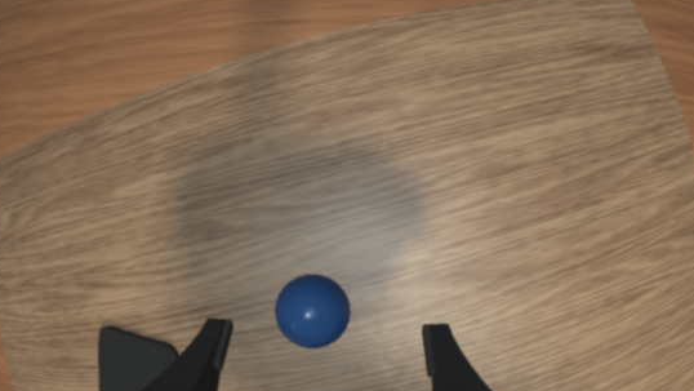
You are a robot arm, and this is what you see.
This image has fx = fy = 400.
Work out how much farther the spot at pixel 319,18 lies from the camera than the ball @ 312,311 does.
It's 6.8 centimeters deeper.
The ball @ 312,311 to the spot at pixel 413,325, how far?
Estimated: 7.0 centimeters.
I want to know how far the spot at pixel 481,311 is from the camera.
Its depth is about 22.9 centimeters.
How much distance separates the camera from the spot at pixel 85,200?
About 26.6 centimeters from the camera.
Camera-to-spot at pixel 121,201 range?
26.3 centimeters or so.
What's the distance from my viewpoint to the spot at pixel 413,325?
23.3 centimeters, roughly.
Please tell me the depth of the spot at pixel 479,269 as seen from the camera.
The spot at pixel 479,269 sits about 23.3 centimeters away.
